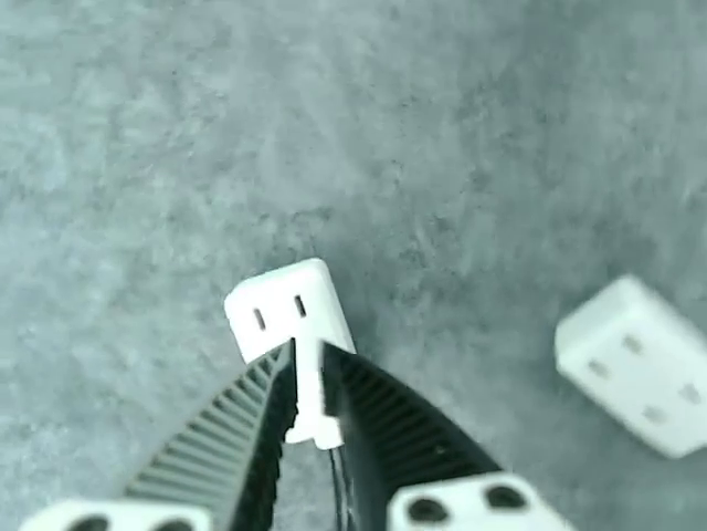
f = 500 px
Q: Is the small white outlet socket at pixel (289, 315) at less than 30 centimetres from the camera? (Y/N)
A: Y
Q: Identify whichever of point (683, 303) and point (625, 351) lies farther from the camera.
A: Point (683, 303) is deeper.
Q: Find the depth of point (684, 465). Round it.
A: 16 centimetres or so.
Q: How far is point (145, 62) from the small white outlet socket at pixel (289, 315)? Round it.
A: I'd say 9 centimetres.
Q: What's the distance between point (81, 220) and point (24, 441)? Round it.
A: The distance is about 7 centimetres.
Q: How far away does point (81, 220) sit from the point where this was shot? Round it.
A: I'd estimate 16 centimetres.
